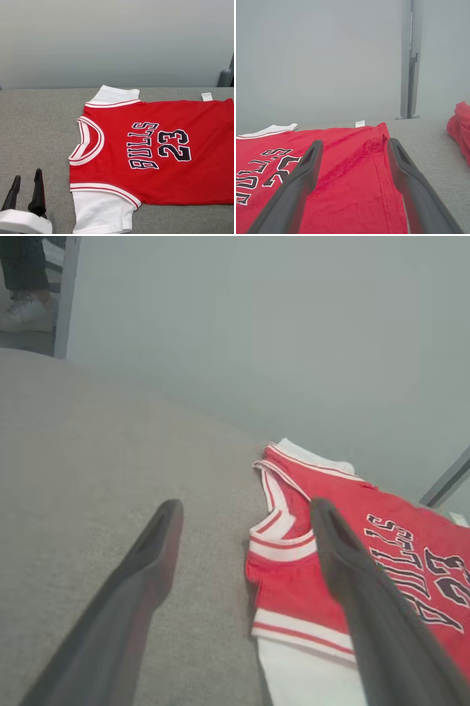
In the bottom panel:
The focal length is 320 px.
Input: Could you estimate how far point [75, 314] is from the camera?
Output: ~706 mm
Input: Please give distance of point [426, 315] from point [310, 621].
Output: ~668 mm
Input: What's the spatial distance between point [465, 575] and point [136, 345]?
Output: ~725 mm
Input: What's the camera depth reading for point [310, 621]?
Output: ~214 mm
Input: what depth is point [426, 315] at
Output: ~623 mm
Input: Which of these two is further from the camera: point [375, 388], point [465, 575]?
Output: point [375, 388]
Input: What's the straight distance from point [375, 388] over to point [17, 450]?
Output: ~678 mm
